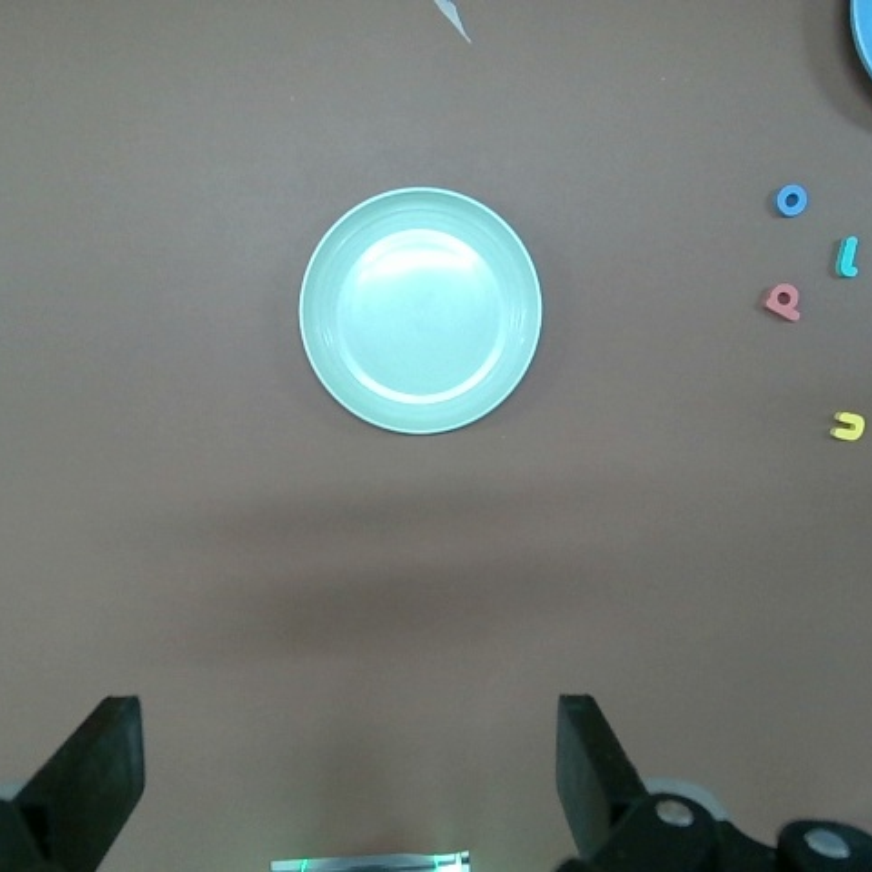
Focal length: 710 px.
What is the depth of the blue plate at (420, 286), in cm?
57.4
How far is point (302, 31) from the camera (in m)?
0.559
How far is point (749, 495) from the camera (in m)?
0.631
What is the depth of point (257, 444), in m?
0.616
